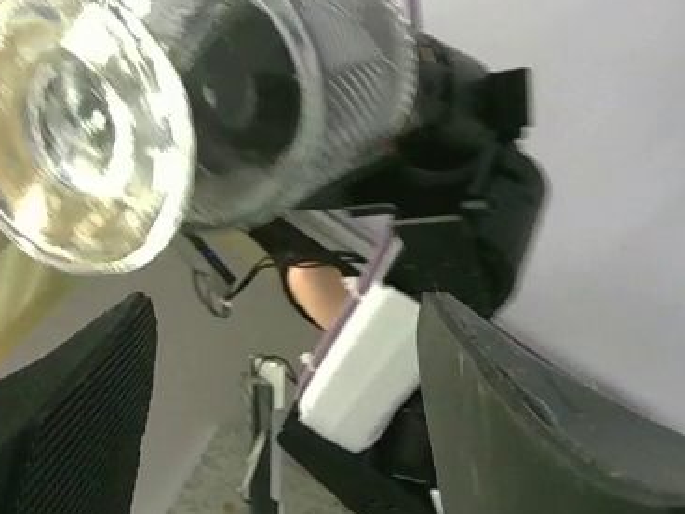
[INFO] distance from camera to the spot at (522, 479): 8.9 cm
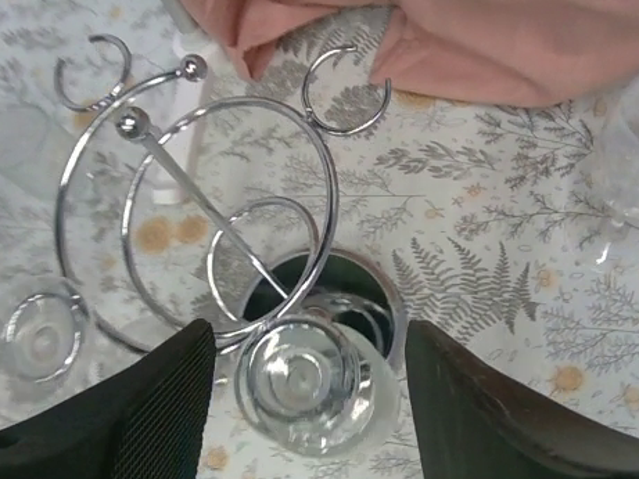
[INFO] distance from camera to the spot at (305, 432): 25.8 cm
